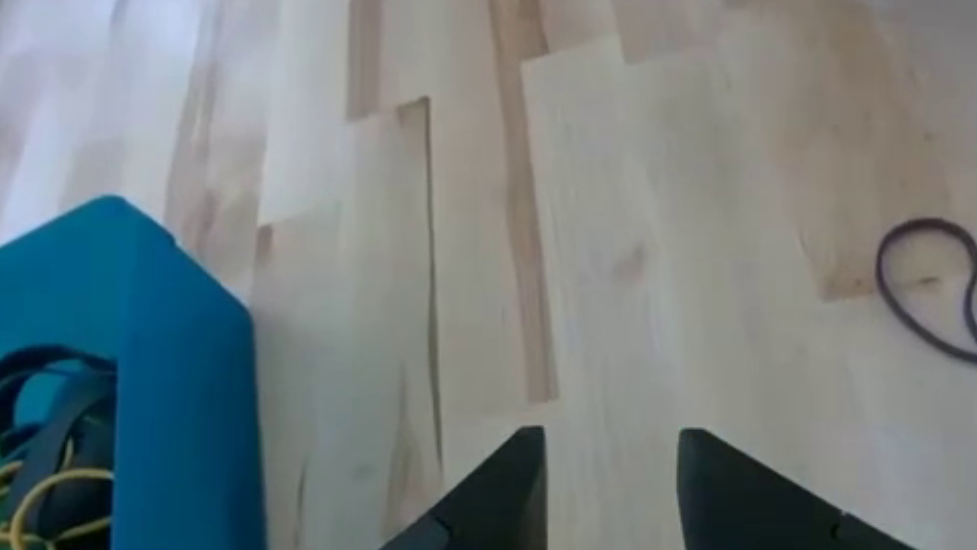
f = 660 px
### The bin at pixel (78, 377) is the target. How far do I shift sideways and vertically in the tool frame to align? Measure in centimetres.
left by 19.8; down by 4.6

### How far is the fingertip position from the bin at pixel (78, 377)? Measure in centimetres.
24.8

